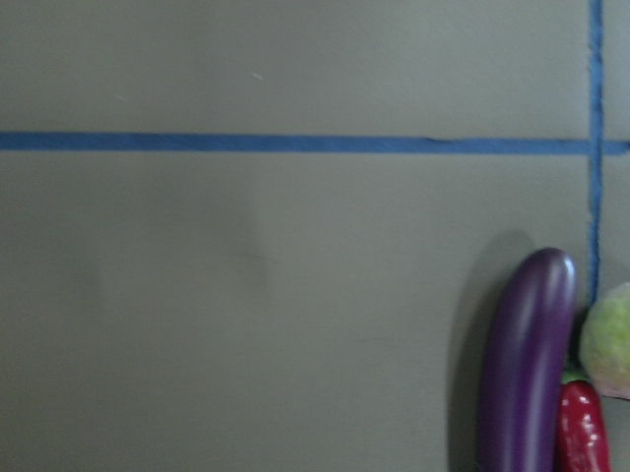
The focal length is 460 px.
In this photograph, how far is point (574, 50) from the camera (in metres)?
0.286

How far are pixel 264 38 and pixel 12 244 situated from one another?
0.175 metres

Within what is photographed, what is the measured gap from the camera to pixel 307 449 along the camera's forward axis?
0.267 metres

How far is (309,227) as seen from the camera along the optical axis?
0.264 metres

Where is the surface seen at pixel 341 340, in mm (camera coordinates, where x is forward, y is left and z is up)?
(269, -15, -60)

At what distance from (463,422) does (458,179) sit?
14.9cm

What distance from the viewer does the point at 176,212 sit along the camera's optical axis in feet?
0.827

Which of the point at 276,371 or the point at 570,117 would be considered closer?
the point at 276,371

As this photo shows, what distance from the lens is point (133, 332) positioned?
0.250 metres

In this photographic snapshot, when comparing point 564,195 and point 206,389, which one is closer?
point 206,389

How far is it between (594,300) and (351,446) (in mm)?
179

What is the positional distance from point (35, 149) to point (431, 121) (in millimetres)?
219

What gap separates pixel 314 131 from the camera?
262 millimetres

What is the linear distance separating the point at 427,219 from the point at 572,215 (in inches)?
3.77

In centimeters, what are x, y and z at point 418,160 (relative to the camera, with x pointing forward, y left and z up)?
(27.3, -6.2, 4.7)

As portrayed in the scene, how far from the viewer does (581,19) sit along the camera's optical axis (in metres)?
0.286

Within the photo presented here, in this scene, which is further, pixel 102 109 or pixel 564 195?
pixel 564 195

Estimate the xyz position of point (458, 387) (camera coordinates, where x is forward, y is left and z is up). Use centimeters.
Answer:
(28.0, -8.7, -9.1)

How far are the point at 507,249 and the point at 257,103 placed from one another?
0.174 metres

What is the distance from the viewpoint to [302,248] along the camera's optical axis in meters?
0.264

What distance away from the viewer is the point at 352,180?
0.878ft
